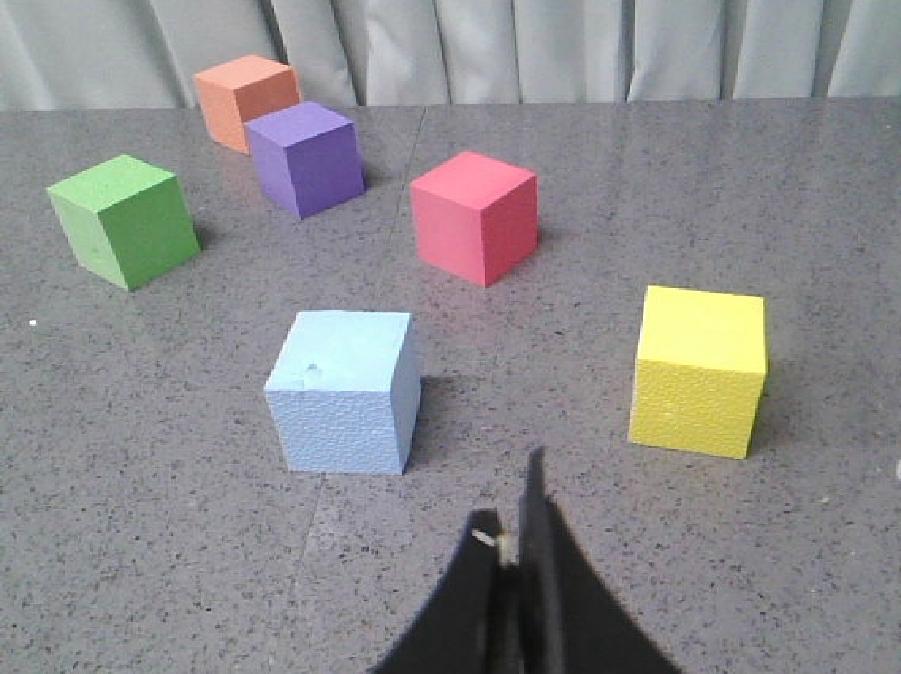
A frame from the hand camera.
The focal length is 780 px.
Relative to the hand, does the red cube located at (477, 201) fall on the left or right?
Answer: From what I can see, left.
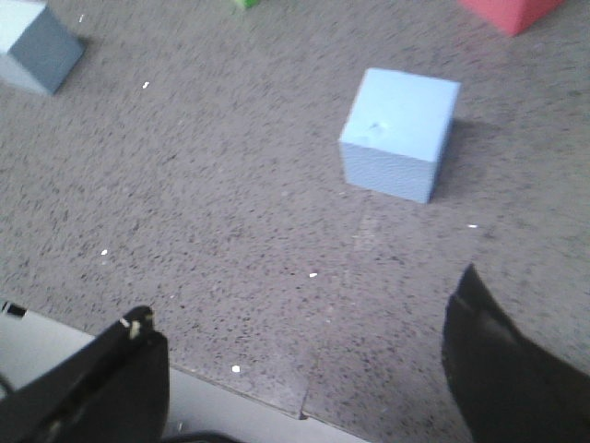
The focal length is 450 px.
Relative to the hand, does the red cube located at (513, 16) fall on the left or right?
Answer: From what I can see, right.
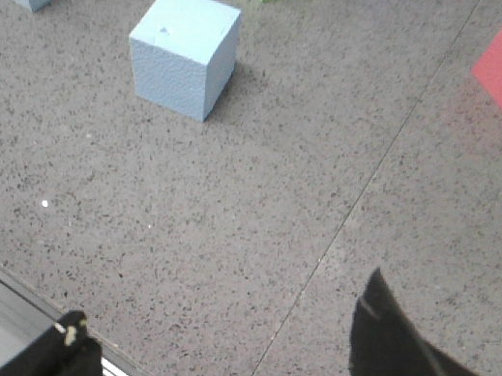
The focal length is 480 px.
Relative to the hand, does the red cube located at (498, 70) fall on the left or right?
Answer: From what I can see, right.
